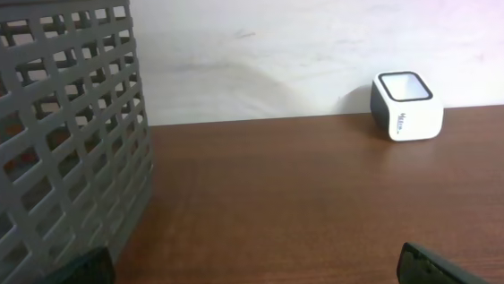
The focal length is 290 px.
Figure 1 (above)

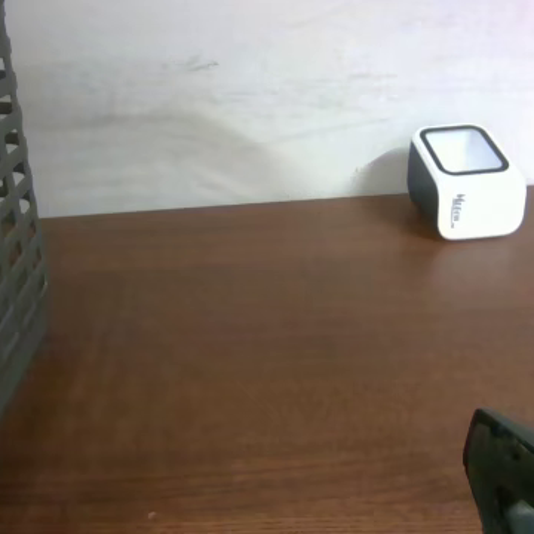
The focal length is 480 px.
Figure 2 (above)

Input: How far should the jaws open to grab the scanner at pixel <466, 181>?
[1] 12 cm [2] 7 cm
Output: [1] 12 cm
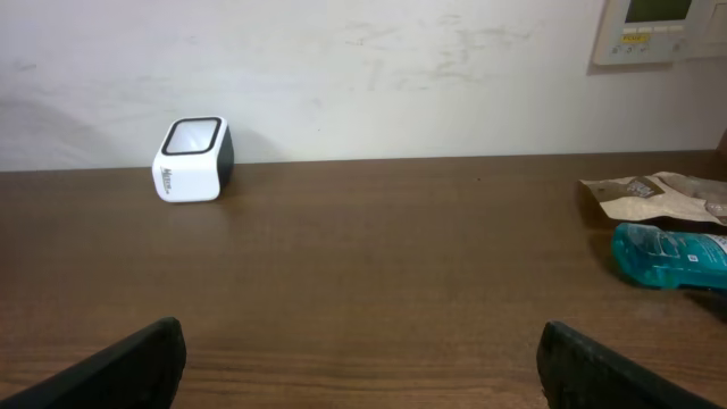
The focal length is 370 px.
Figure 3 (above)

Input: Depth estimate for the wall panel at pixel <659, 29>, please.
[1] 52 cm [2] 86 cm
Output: [1] 52 cm
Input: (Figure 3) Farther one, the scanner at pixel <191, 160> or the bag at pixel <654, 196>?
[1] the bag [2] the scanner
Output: [2] the scanner
